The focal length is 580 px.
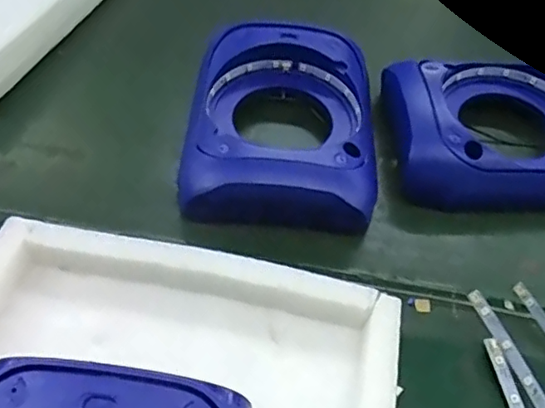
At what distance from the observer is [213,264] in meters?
0.416

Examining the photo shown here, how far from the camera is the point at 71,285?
0.416 meters

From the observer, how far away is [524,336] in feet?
1.496

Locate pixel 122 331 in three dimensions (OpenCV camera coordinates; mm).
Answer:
(-104, 88, 404)

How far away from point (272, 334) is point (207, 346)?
0.152 ft

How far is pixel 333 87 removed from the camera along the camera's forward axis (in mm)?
590

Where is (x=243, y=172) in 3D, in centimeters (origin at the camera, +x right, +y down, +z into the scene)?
(-2.4, -2.6, 48.1)

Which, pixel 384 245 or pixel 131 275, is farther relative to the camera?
pixel 384 245

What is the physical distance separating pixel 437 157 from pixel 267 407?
26.8cm

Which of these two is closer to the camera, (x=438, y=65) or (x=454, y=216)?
(x=454, y=216)

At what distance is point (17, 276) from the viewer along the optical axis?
410mm

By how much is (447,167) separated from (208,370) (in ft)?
0.899

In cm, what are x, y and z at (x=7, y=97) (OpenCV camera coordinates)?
(-26.5, -10.6, 58.0)

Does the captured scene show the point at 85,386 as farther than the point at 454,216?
No

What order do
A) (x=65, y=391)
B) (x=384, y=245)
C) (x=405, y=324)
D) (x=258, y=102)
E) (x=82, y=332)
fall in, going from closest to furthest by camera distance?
(x=65, y=391) < (x=82, y=332) < (x=405, y=324) < (x=384, y=245) < (x=258, y=102)

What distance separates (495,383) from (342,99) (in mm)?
294

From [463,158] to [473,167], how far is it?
1.2 centimetres

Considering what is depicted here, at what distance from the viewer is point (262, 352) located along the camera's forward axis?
403mm

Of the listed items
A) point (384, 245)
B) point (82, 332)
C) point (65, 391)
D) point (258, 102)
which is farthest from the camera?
point (258, 102)

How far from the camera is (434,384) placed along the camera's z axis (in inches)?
16.44

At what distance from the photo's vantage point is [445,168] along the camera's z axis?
20.29 inches

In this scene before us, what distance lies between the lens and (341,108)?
577 mm

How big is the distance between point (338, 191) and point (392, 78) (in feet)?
0.606
